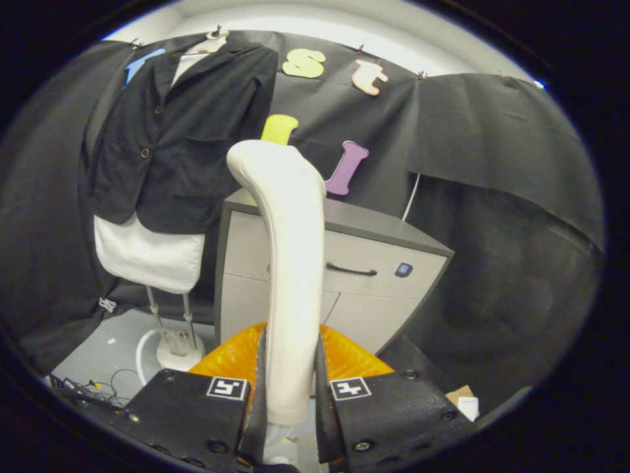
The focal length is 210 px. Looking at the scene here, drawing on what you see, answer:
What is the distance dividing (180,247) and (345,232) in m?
0.149

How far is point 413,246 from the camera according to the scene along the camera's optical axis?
0.199 m

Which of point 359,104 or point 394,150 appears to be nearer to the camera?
point 359,104

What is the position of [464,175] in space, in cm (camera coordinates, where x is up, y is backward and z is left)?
(12.9, -30.4, -27.3)

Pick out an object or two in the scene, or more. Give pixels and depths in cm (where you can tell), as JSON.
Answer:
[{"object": "white mannequin torso", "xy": [147, 259], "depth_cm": 15.8}, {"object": "thin metal stand", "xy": [187, 309]}, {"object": "black jacket", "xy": [177, 144], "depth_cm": 14.0}, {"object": "grey floor", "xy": [105, 348]}, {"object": "grey cabinet", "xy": [367, 269], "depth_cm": 20.0}, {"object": "garment steamer", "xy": [289, 263]}]

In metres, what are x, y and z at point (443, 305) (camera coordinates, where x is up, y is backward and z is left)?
(-0.170, -0.392, -0.291)

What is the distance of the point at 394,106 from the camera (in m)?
0.353

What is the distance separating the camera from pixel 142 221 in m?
0.147

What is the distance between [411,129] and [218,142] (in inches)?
16.03

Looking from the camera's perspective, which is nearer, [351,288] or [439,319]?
[351,288]

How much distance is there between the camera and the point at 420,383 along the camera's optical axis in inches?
2.05

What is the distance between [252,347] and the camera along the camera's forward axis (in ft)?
0.300

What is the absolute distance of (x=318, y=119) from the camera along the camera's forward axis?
33.5 centimetres

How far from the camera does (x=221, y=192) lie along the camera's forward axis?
0.172 m

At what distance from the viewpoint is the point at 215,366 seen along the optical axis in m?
0.070

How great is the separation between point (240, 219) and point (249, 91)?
140mm

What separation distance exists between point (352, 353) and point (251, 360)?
4.8cm

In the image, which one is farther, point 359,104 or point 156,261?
point 359,104
